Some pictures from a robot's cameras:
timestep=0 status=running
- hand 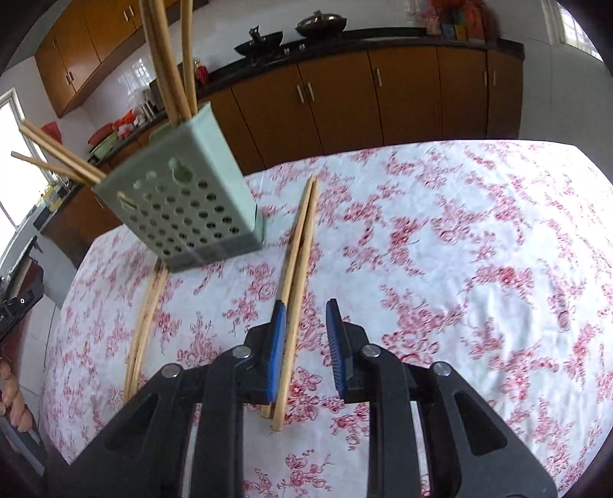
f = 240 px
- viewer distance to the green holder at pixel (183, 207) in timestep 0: 18.2 cm
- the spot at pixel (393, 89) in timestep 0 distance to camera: 98.9 cm
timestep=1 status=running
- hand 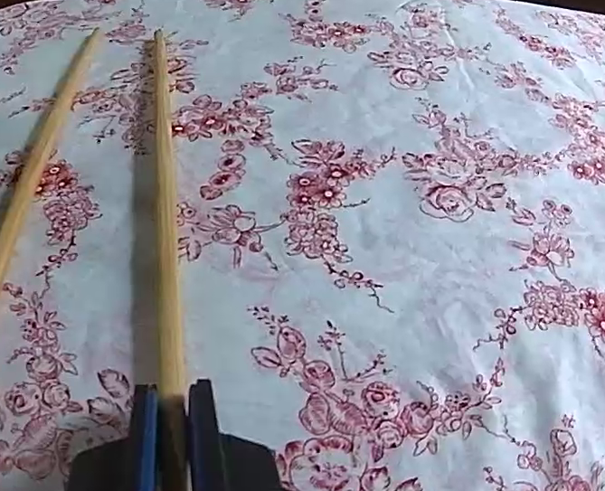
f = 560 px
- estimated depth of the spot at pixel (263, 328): 14.2 cm
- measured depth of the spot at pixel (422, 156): 19.8 cm
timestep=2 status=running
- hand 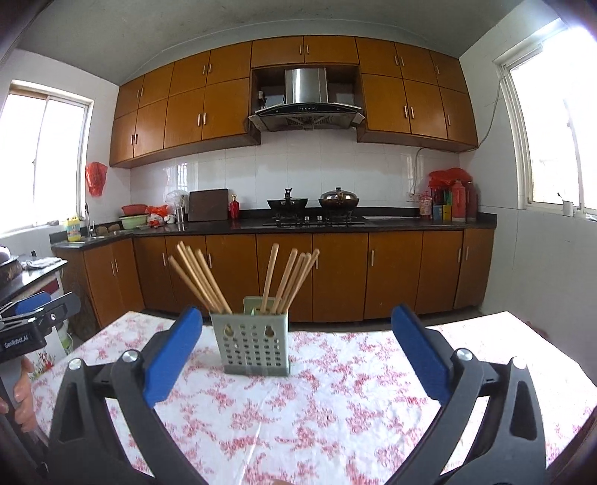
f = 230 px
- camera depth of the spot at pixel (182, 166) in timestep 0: 15.2 cm
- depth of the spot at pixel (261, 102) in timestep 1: 21.1 cm
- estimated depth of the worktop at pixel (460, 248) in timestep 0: 16.9 cm
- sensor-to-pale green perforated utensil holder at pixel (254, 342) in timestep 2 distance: 35.5 cm
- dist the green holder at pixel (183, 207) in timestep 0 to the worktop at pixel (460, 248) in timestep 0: 23.9 cm
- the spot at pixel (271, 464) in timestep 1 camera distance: 9.0 cm
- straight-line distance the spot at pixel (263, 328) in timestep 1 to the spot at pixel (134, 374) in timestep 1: 3.5 cm
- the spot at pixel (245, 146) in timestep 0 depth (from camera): 126.9 cm
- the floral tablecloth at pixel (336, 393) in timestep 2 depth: 32.5 cm
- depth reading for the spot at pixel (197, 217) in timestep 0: 19.3 cm
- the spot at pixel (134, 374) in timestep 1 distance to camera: 12.9 cm
